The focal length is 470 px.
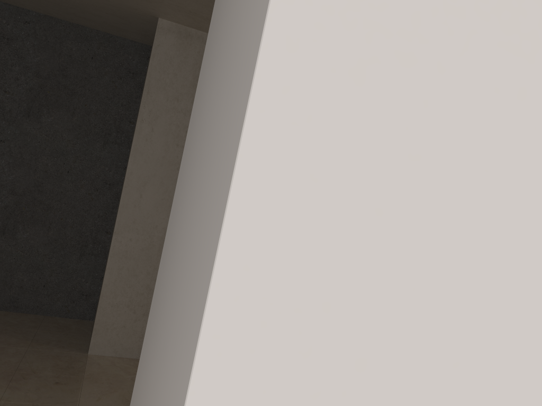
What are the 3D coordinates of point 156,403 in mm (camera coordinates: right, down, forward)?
(-194, 341, 799)

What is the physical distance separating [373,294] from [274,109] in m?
0.30

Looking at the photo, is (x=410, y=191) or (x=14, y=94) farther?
(x=14, y=94)

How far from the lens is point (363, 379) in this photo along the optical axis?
676 millimetres

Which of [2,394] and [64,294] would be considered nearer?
[2,394]

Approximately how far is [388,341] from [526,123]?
0.40 m

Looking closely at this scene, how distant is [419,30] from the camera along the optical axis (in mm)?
669

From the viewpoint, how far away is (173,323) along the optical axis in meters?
0.80

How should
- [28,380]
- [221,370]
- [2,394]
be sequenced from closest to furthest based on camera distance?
1. [221,370]
2. [2,394]
3. [28,380]

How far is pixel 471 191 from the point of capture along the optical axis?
2.34 ft

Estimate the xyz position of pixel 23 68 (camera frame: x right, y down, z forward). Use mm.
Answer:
(-2045, -1107, 3871)

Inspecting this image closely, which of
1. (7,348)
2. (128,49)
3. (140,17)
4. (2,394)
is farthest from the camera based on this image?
(128,49)

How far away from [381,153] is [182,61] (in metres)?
3.09

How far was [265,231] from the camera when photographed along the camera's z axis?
618 mm

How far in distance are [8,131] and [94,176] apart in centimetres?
76

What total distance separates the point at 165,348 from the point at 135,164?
2.77m

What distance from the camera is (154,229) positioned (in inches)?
137

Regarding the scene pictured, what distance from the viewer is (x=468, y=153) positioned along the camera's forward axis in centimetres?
71

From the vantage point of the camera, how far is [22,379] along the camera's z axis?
2.81 metres

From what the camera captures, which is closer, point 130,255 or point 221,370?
point 221,370

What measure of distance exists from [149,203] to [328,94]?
9.85 feet

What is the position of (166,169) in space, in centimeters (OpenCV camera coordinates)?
(-77, -25, 349)

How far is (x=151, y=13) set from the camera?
11.0 feet
